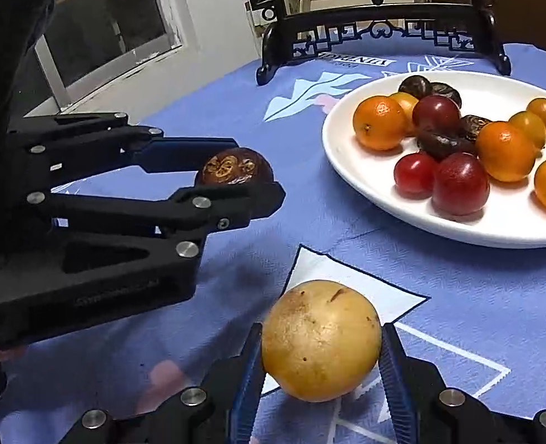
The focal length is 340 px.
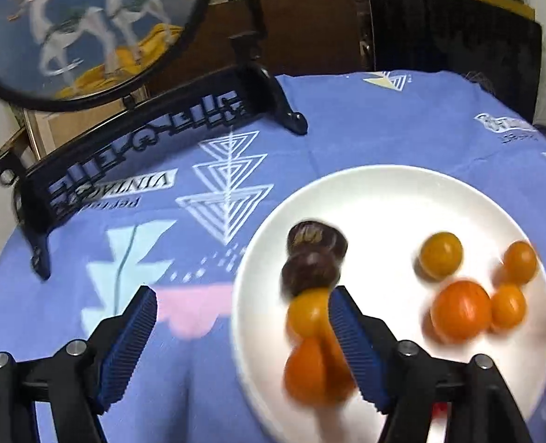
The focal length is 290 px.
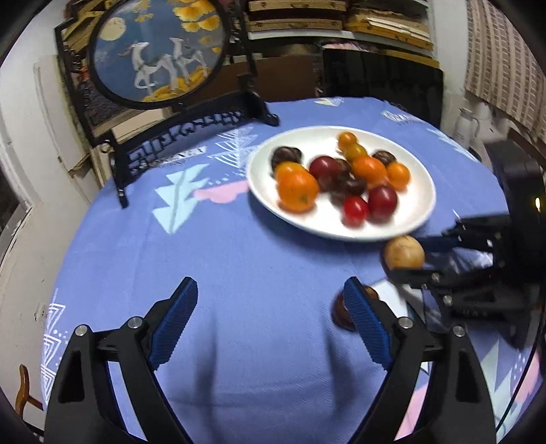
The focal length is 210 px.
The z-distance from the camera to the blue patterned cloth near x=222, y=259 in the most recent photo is 0.217 m.
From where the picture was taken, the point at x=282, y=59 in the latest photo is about 0.881 m away.
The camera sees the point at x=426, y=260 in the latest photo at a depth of 0.178 m.
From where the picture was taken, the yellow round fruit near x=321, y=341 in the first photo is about 0.096 m away.
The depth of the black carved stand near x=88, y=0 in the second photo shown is 0.182 m.
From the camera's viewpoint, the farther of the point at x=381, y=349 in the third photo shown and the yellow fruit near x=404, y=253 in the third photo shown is the yellow fruit near x=404, y=253 in the third photo shown.
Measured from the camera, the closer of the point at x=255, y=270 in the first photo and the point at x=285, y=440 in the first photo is the point at x=285, y=440 in the first photo.
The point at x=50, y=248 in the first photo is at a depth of 0.081 m.
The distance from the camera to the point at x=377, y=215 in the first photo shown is 0.228 m.
